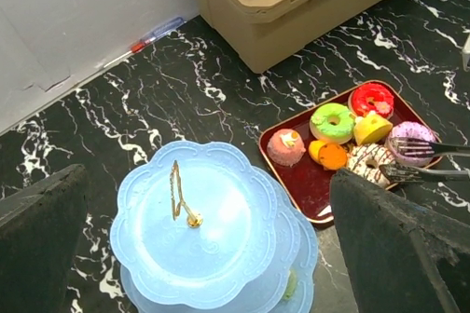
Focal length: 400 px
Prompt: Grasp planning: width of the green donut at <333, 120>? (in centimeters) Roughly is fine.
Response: 6

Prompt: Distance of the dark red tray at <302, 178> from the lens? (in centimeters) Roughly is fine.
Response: 60

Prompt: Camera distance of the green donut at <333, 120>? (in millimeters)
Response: 628

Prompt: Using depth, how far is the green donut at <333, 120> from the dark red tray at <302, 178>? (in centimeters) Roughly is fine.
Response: 11

